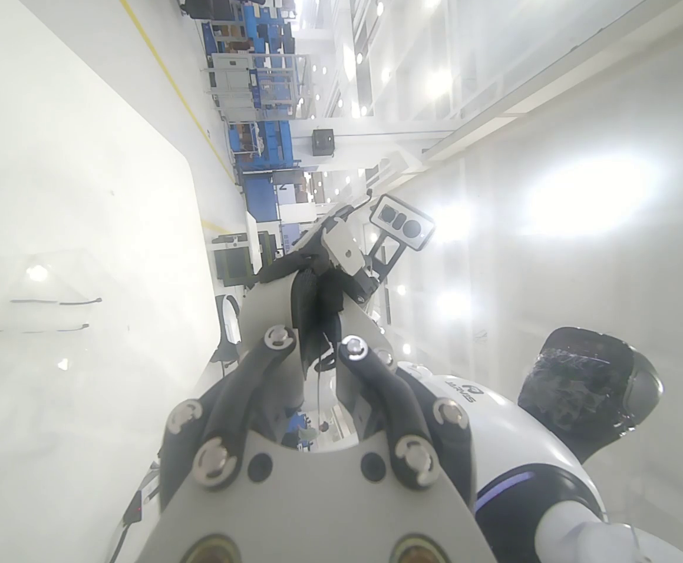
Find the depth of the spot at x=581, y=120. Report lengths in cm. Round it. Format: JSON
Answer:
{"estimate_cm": 253}
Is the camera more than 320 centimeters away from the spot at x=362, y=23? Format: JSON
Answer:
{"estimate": true}
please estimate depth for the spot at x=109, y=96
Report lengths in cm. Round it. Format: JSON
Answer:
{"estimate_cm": 36}
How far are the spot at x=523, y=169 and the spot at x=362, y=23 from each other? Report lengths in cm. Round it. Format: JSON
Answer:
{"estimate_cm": 488}
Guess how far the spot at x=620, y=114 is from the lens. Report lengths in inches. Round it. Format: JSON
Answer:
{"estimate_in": 89}
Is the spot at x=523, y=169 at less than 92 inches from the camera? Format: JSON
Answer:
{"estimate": false}
